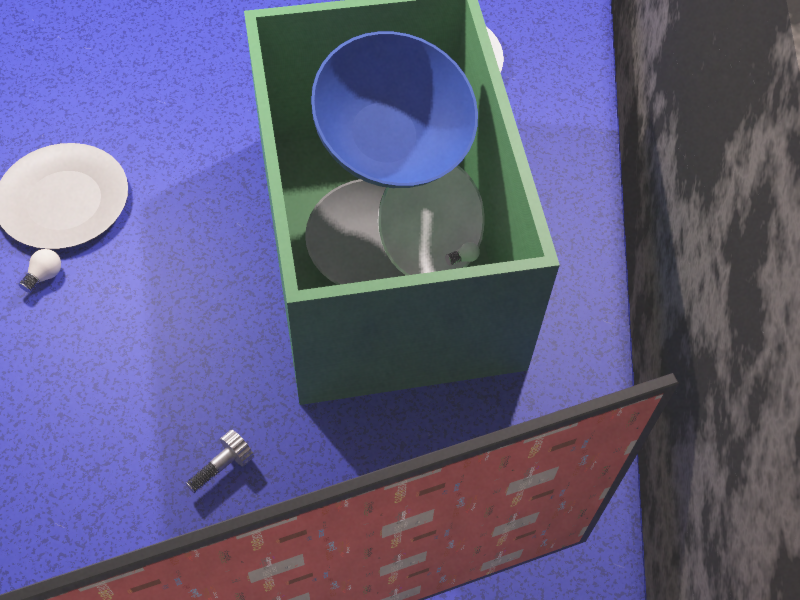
The bolt at (222, 460) appears at a camera distance of 1079 mm.
The camera sees the bowl at (430, 222) at a depth of 1201 mm.
The distance between the lens and the bulb at (40, 269) is 1190 mm.
The z-distance from the camera to the surface at (268, 320) is 1197 mm.
Comparing how far the surface at (7, 294) and the surface at (545, 92) are from the camera, the nearer is the surface at (7, 294).
Looking through the camera, the surface at (421, 358) is about 1100 mm away.
The estimated distance from the surface at (545, 92) to the bolt at (222, 460) is 662 mm.
From the lens, the surface at (58, 551) is about 1052 mm away.
